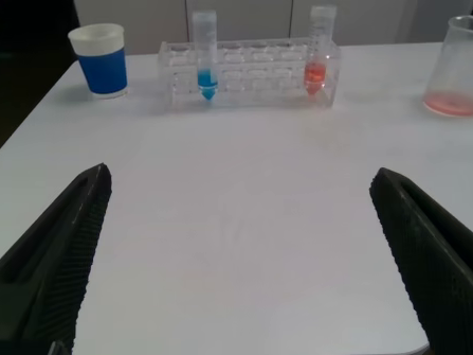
Work out how long the blue-banded paper cup is. Report lengths in meters. Number only.
0.108
How much jaw opening does the blue-banded paper cup require (meters)? Number only.
0.062
